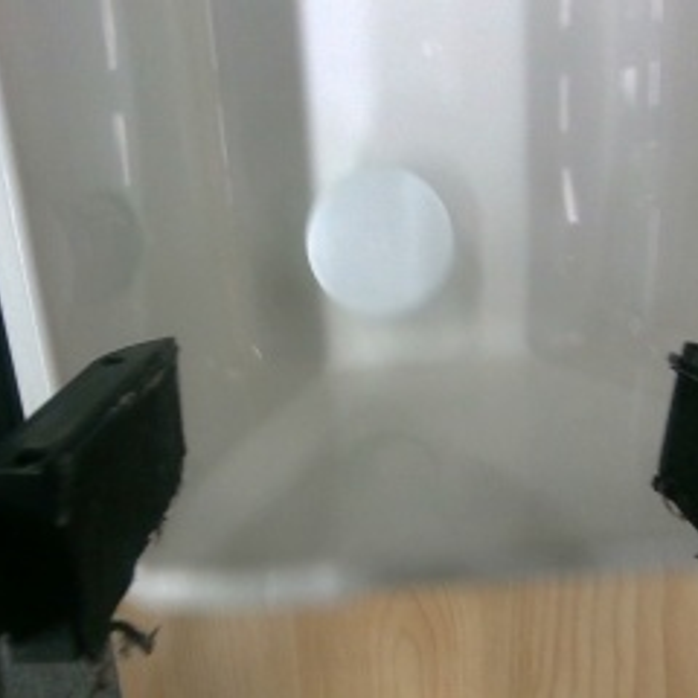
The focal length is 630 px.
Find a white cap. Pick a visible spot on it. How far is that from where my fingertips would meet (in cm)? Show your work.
Where the fingertips would meet: pixel (409, 385), depth ≈ 11.2 cm
White cap: pixel (379, 239), depth ≈ 22.7 cm
Ahead = object depth - fingertip depth = 22.7 - 11.2 = 11.5 cm
Right of the fingertips ≈ -0.2 cm
Down from the fingertips ≈ -4.5 cm
Straight-line distance = sqrt(ahead^2 + right^2 + down^2) = sqrt(11.5^2 + (-0.2)^2 + (-4.5)^2) = 12.4 cm
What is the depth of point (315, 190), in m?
0.223
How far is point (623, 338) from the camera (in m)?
0.235
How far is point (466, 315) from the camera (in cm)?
23.5
